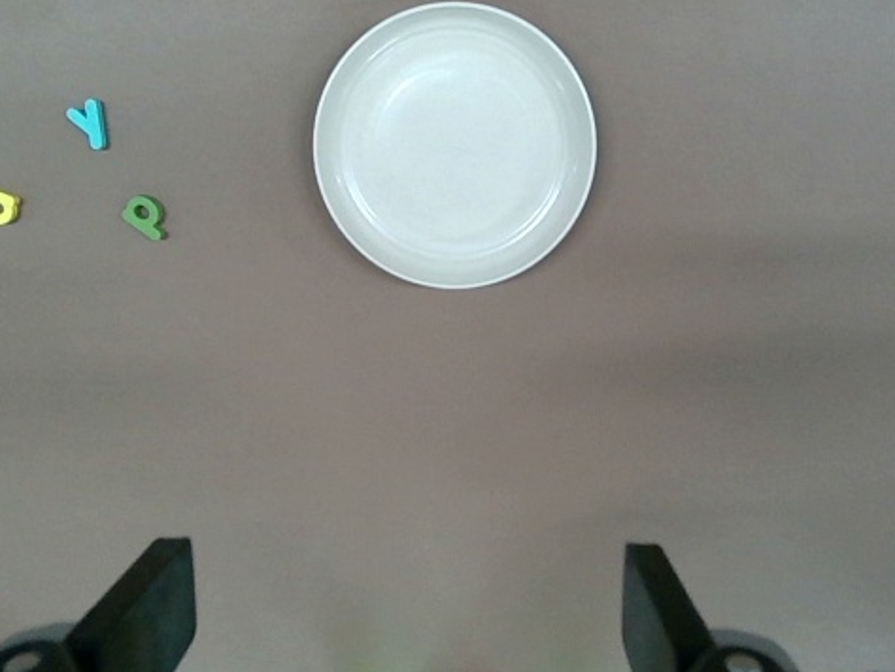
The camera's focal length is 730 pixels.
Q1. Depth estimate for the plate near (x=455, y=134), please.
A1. 52.7 cm

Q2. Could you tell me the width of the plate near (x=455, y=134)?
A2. 19.7 cm

